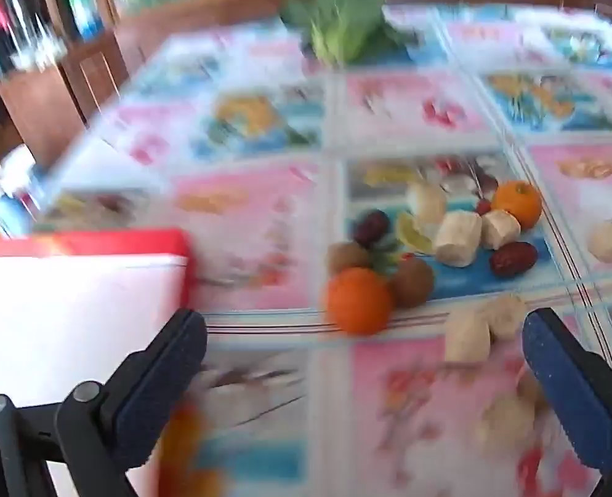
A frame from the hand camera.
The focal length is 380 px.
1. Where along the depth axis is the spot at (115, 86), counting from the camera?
122.7cm
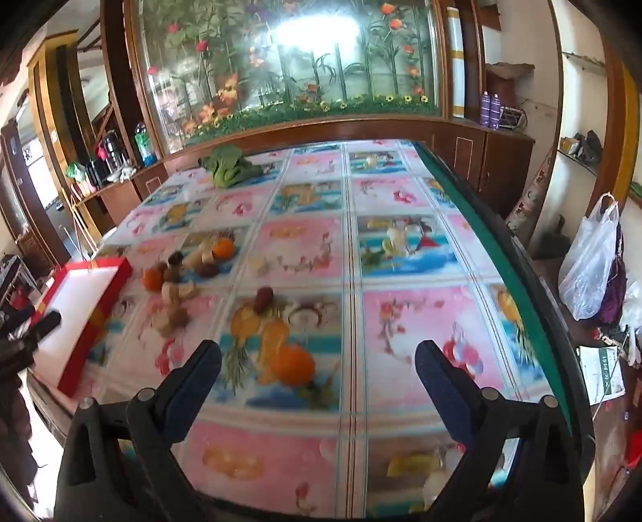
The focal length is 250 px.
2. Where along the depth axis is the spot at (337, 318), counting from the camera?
23.1cm
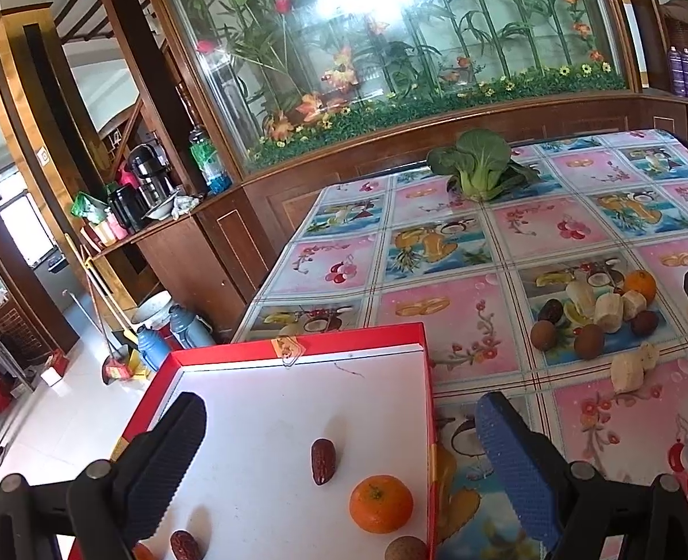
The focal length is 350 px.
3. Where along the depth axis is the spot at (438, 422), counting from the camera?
22.2cm
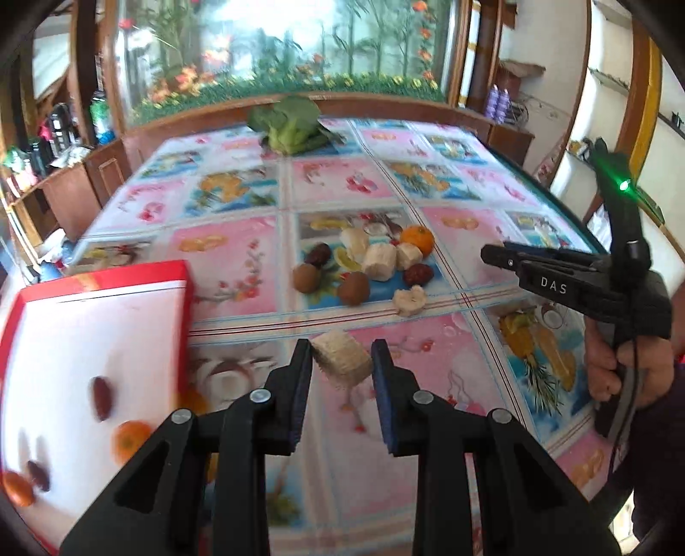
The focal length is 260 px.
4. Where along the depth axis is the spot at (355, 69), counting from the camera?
98.4cm
